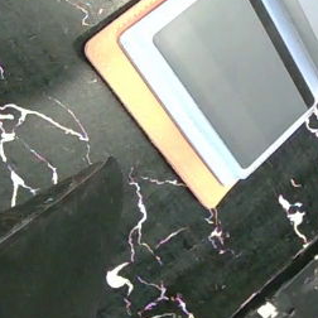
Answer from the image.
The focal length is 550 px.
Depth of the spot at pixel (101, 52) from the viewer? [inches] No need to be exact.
9 in
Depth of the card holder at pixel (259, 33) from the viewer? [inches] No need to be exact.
10 in
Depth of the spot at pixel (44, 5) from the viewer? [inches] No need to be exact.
9 in
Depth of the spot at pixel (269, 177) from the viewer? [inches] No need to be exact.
12 in
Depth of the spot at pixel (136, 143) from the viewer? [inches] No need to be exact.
10 in
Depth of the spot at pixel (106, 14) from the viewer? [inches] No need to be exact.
9 in
